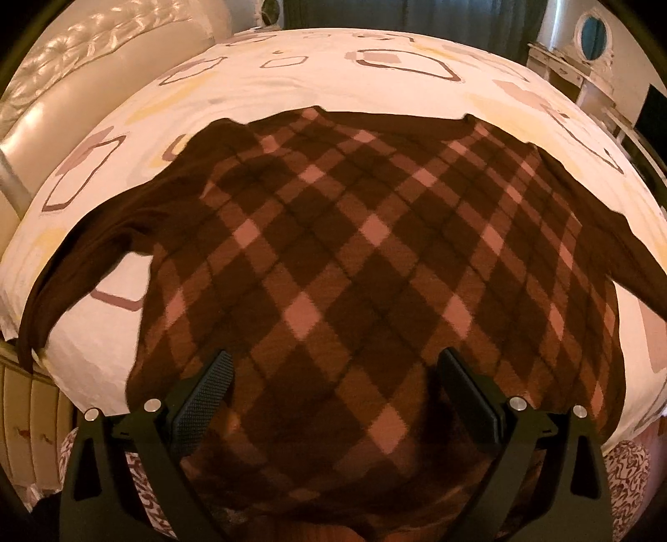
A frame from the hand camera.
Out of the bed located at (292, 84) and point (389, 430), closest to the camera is point (389, 430).
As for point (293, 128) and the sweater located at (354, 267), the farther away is point (293, 128).
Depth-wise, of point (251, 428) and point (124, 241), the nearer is point (251, 428).
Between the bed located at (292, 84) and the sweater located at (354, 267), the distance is 38 centimetres.
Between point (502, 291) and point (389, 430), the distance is 11 centimetres.
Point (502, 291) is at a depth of 14 centimetres.
